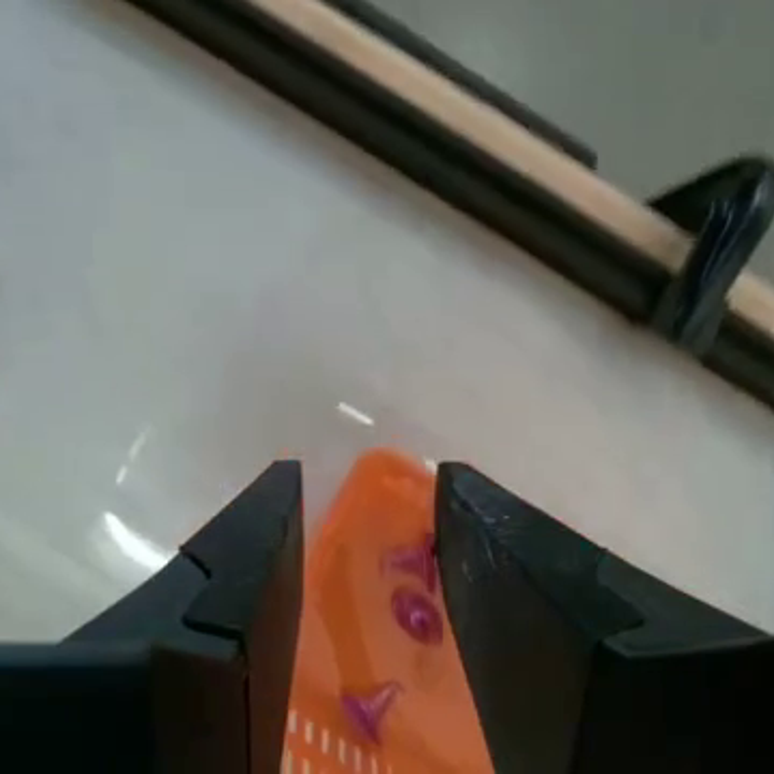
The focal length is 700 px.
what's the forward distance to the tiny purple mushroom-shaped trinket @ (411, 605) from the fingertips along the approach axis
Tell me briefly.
13 cm.
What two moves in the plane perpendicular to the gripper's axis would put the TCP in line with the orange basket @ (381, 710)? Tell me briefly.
Move the gripper 1 cm right and 15 cm down.
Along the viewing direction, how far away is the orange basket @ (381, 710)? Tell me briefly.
I'd estimate 27 cm.
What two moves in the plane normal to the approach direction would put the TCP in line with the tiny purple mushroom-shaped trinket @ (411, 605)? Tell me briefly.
That's 3 cm right and 12 cm down.
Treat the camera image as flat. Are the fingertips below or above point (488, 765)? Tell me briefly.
The fingertips appear above point (488, 765) in the camera image.
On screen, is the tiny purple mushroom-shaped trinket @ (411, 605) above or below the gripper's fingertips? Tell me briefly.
In the image, the tiny purple mushroom-shaped trinket @ (411, 605) is below the gripper's fingertips.
